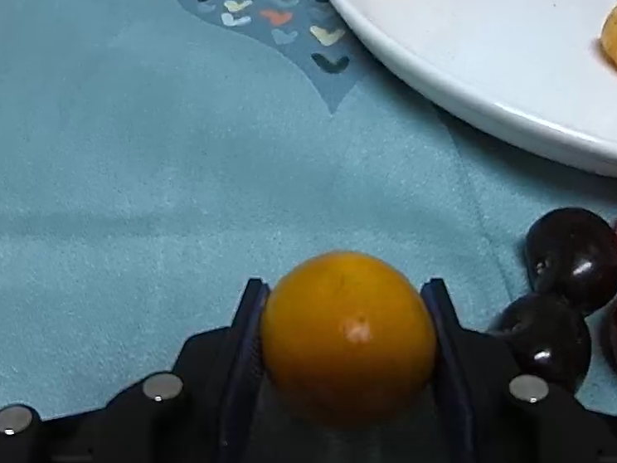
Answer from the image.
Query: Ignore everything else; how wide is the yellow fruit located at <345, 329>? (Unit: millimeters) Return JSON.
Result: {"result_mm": 34}
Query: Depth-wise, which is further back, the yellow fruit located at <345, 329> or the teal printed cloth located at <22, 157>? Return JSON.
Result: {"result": "teal printed cloth"}
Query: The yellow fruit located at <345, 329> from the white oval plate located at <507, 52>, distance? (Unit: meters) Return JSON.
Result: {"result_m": 0.160}
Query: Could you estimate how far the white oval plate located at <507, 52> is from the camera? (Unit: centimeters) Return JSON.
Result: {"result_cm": 21.2}
